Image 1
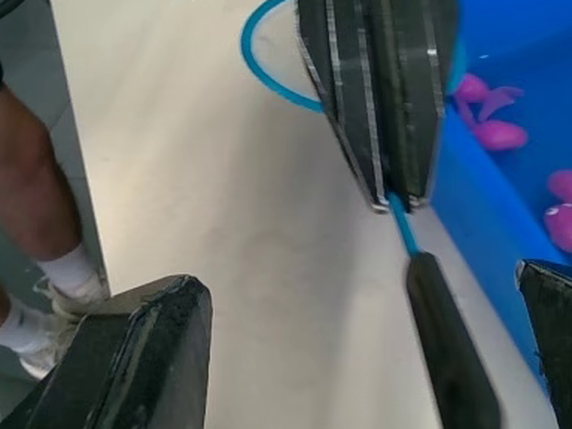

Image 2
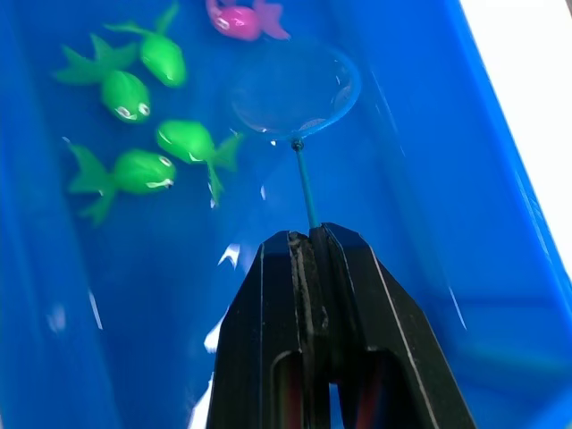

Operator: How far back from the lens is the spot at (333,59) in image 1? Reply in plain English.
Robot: The picture puts the spot at (333,59) in image 1 at a depth of 11.8 cm.
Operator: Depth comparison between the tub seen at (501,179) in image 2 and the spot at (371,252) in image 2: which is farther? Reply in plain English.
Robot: Between the tub seen at (501,179) in image 2 and the spot at (371,252) in image 2, the object deeper in the scene is the tub seen at (501,179) in image 2.
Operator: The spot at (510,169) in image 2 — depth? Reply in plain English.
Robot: The spot at (510,169) in image 2 is at a depth of 15.0 cm.
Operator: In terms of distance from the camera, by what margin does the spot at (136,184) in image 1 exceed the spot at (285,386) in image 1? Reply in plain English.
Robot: The spot at (136,184) in image 1 is more remote from the camera than the spot at (285,386) in image 1 by 9.1 cm.
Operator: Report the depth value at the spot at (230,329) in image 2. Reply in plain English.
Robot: The distance from the camera to the spot at (230,329) in image 2 comes out to 6.0 cm.
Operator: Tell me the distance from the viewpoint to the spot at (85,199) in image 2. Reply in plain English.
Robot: From where the picture was taken, the spot at (85,199) in image 2 is about 14.3 cm away.
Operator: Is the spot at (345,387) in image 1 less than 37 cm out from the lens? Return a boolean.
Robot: True
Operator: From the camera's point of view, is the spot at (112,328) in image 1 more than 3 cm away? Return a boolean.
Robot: True
